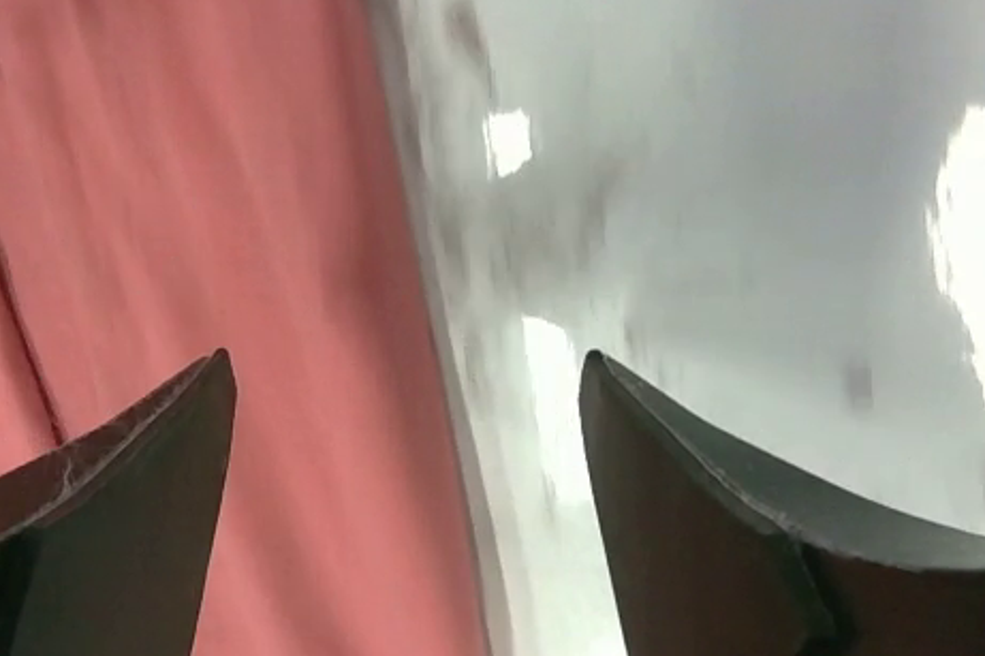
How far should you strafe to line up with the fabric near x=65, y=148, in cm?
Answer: 8.5 left
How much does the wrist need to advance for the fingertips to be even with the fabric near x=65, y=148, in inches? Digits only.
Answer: 3.0
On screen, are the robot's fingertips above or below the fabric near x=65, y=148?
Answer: below
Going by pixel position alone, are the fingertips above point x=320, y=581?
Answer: yes
